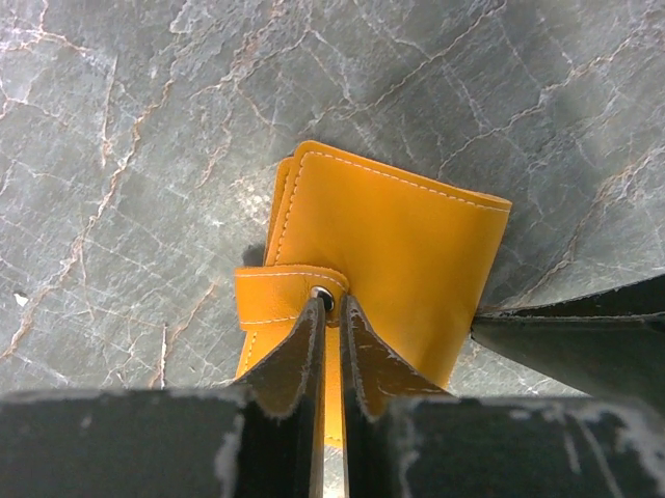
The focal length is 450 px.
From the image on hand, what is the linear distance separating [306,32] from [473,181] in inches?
2.85

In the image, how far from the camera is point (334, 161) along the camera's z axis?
0.139 meters

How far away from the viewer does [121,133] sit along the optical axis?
15.1cm

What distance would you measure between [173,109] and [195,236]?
1.72 inches

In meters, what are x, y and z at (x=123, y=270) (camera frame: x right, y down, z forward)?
(-0.078, 0.008, 0.168)

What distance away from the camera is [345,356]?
3.80 inches

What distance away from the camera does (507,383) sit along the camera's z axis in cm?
17.8

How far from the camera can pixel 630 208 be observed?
15.3 centimetres

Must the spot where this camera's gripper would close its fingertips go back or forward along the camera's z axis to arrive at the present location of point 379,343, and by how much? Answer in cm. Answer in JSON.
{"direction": "back", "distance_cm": 4.9}

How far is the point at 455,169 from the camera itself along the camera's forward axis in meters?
0.151

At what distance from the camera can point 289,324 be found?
0.495 feet

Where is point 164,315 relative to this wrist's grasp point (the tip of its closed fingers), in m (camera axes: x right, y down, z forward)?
(-0.065, 0.007, 0.024)

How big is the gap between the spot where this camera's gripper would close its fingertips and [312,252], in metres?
0.020

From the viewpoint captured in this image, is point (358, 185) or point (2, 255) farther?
point (2, 255)

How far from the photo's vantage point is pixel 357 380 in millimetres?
80

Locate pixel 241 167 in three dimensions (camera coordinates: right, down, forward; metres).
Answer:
(-0.031, -0.028, 0.153)

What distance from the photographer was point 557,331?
0.124 m

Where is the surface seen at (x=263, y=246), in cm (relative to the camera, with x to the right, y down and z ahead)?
(-2.5, -0.1, 16.2)

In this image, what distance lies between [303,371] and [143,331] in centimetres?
11.4

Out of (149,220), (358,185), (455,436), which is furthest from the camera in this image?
(149,220)

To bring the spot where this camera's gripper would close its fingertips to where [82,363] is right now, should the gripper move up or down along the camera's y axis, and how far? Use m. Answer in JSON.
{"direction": "down", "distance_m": 0.027}

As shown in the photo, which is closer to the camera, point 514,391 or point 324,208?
point 324,208

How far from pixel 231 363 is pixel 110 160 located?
0.288 ft

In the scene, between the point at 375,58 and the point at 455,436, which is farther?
the point at 375,58

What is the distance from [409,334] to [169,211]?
9.4cm

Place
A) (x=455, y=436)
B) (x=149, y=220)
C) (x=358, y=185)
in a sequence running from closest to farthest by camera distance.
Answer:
(x=455, y=436)
(x=358, y=185)
(x=149, y=220)

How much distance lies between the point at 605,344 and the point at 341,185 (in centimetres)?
8.5
